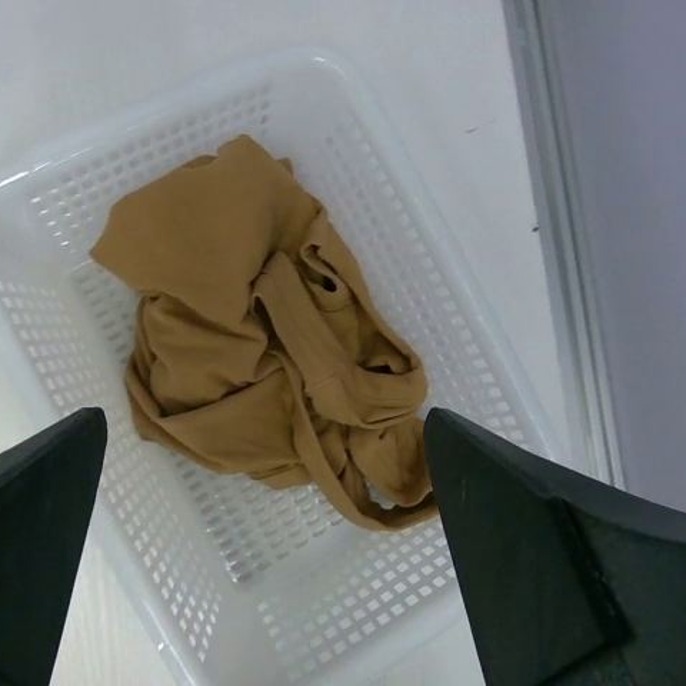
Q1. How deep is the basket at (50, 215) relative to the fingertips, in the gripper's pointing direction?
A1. 20.2 cm more.

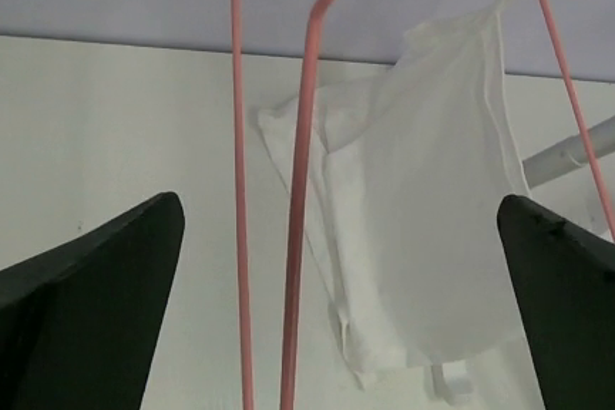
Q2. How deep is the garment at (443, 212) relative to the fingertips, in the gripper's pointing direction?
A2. 17.2 cm more.

